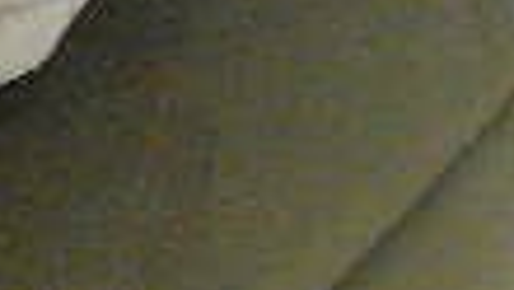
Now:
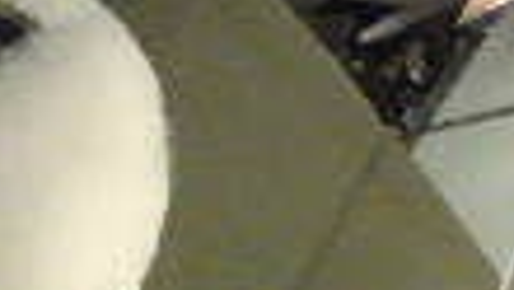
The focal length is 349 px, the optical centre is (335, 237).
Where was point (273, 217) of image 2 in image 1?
[314, 122]
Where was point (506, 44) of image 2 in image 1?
out of view
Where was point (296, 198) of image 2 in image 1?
[377, 102]
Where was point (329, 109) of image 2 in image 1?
out of view
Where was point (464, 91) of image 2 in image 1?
out of view
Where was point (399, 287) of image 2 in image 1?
out of view
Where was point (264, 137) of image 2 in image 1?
out of view
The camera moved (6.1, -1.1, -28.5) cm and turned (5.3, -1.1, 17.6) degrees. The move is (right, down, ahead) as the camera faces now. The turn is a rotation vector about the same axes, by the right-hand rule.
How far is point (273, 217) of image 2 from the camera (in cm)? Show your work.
Same point in image 1: (314, 122)
Lens distortion: small
With the camera's turn undone = (314, 122) rotated by (-5.3, 1.1, -17.6) degrees = (293, 167)
Disparity in y = 167 - 217 = -50 px
Pixels from centre = 167 - 237 = -70 px
Depth = (focal length * move down - pixels from centre * move ahead) / disparity = (349 * (-1.1) - (-70) * (-28.5)) / (-50) = (-383.9 - 1995) / (-50) = -2378.9 / (-50) = 47.6 cm
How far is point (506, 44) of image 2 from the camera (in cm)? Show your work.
Same point in image 1: out of view, so can't triangulate
Depth by eye ≈ 410.6 cm
